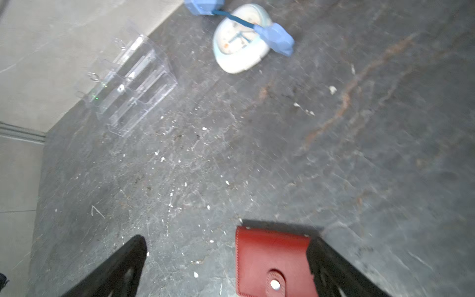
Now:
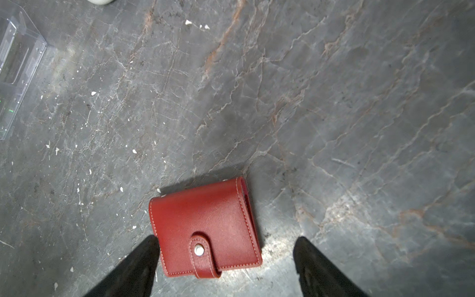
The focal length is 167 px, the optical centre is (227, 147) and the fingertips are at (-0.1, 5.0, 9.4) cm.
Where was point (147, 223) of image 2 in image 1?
[224, 242]
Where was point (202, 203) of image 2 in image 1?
[285, 248]
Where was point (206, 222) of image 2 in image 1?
[286, 265]
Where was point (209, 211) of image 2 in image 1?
[290, 257]
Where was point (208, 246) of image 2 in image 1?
[284, 285]
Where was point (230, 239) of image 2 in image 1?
[303, 287]
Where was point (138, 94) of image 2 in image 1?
[241, 141]
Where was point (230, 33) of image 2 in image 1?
[331, 123]
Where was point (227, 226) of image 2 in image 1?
[303, 275]
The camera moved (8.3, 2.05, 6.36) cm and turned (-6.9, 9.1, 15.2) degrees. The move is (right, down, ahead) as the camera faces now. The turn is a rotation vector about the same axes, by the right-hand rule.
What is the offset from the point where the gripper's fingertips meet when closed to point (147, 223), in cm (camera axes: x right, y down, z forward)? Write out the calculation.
Match in image 1: (224, 242)
Lens distortion: small
Without the rotation = (224, 242) rotated by (6.9, -9.1, -15.2) degrees = (220, 218)
Parallax in x = 220 − 147 = 73 px
Pixels from centre = 220 − 227 = -7 px
Depth = (focal length × move right − pixels from centre × move ahead) ÷ parallax = (167 × 8.3 − (-7) × 6.36) ÷ 73 = (1386.1 − (-44.52)) ÷ 73 = 1430.62 ÷ 73 = 19.6 cm
Right of the camera ≈ -9.3 cm
Down from the camera ≈ 8.3 cm
From the fingertips = (right, down, depth) − fingertips = (-9.3, 8.3, 19.6) − (-0.1, 5.0, 9.4) = (-9.2, 3.3, 10.2) cm
Between the fingers? no
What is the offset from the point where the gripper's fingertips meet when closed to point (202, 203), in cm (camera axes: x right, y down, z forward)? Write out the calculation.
Match in image 1: (285, 248)
Lens distortion: small
Without the rotation = (285, 248) rotated by (6.9, -9.1, -15.2) degrees = (274, 205)
Parallax in x = 274 − 202 = 72 px
Pixels from centre = 274 − 227 = 47 px
Depth = (focal length × move right − pixels from centre × move ahead) ÷ parallax = (167 × 8.3 − 47 × 6.36) ÷ 72 = (1386.1 − 298.92) ÷ 72 = 1087.18 ÷ 72 = 15.1 cm
Right of the camera ≈ -2.3 cm
Down from the camera ≈ 4.7 cm
From the fingertips = (right, down, depth) − fingertips = (-2.3, 4.7, 15.1) − (-0.1, 5.0, 9.4) = (-2.2, -0.3, 5.7) cm
Between the fingers? no
